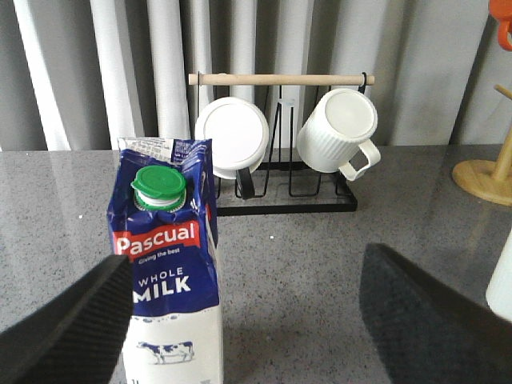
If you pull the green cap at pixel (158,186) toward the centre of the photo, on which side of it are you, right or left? right
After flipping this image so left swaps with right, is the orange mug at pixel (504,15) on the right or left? left
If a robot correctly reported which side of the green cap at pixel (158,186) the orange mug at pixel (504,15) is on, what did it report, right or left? right
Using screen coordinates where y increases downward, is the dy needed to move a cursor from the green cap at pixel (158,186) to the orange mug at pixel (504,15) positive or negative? negative
